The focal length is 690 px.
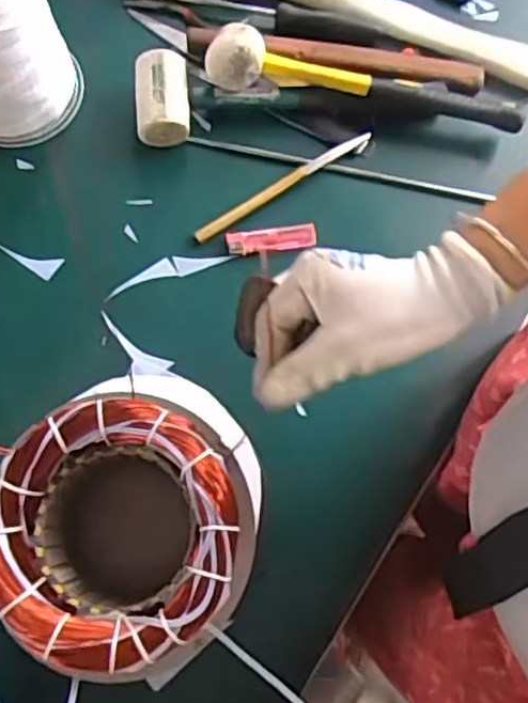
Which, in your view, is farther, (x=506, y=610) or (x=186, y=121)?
(x=186, y=121)

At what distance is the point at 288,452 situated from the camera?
22.80 inches

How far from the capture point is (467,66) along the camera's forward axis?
2.191ft

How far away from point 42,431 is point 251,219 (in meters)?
0.31

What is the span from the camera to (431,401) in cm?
57.9

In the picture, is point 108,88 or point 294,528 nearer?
point 294,528

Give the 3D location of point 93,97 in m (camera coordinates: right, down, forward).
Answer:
(-0.166, -0.247, 0.649)

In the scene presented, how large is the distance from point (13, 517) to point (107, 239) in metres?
0.31

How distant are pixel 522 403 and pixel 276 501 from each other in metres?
0.24

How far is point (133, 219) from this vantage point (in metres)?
0.61

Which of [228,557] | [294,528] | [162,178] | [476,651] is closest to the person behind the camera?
[228,557]

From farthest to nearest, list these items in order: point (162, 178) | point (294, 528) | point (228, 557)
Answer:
point (162, 178), point (294, 528), point (228, 557)

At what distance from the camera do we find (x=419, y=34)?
2.192 feet

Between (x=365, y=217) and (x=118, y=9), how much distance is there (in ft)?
1.08

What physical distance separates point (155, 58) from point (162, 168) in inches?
3.85

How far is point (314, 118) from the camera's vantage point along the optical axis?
2.128ft

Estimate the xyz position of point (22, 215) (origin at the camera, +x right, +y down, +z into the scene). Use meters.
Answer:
(-0.219, -0.124, 0.608)

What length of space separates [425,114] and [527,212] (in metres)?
0.33

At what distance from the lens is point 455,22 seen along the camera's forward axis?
0.68 m

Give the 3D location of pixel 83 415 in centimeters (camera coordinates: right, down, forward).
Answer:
(-10.0, 3.5, 38.0)

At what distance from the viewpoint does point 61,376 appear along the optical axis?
57.2cm

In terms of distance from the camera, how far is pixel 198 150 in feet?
2.08

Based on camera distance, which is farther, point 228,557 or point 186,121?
point 186,121
